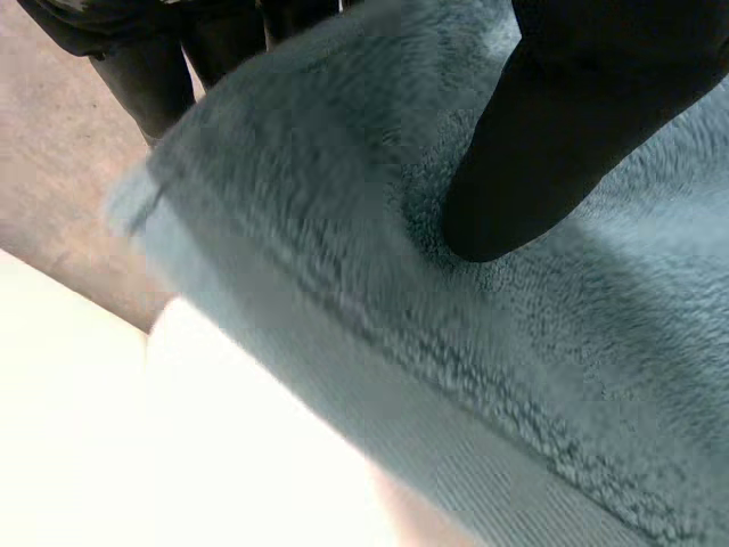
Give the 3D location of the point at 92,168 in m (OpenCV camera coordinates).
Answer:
(-0.324, -0.130, 0.526)

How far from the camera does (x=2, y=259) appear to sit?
501 millimetres

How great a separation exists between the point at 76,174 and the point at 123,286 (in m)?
0.151

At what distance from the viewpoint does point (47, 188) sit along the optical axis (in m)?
0.516

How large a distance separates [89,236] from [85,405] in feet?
0.777

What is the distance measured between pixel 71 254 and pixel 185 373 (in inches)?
9.53

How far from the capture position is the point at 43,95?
0.483 m

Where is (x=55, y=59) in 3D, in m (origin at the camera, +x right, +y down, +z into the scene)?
(-0.333, -0.233, 0.475)

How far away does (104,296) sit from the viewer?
585 millimetres

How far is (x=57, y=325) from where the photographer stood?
478 mm

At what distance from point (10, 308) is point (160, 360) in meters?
0.153

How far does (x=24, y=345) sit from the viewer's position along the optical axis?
0.417 metres

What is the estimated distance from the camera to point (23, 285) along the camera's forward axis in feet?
1.609

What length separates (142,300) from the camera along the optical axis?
0.608 meters

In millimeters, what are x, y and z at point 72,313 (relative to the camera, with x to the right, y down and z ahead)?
(-340, 43, 514)

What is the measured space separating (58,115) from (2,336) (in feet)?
0.824

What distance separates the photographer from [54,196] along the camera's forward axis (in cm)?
52.2

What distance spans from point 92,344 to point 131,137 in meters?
0.246
